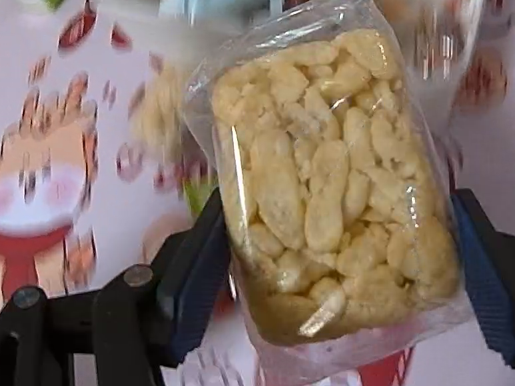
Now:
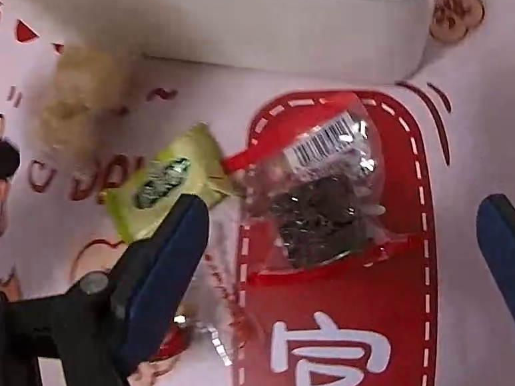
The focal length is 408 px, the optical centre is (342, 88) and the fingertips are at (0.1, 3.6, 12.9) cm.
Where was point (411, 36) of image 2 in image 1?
[439, 109]
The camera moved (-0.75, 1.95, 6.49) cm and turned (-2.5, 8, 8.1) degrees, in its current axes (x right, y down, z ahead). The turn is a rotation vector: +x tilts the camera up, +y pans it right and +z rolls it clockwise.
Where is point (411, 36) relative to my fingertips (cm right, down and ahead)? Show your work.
Match in image 1: (439, 109)
Lens distortion: small
Without the rotation = (439, 109) rotated by (2.5, -8, -8.1) degrees = (381, 81)
Shift in y = 81 − 36 = 45 px
Pixels from centre = 81 − 88 = -7 px
Depth = (focal length × move down − pixels from centre × move ahead) ÷ shift = (408 × 1.95 − (-7) × 6.49) ÷ 45 = (795.6 − (-45.43)) ÷ 45 = 841.03 ÷ 45 = 18.7 cm
Right of the camera = (x − centre x) × depth ÷ focal length = (411 − 342) × 18.7 ÷ 408 = 3.2 cm
Down from the camera = (y − centre y) × depth ÷ focal length = (36 − 88) × 18.7 ÷ 408 = -2.4 cm
From the fingertips = (right, down, depth) − fingertips = (3.2, -2.4, 18.7) − (0.1, 3.6, 12.9) = (3.1, -6.0, 5.8) cm
Between the fingers? no
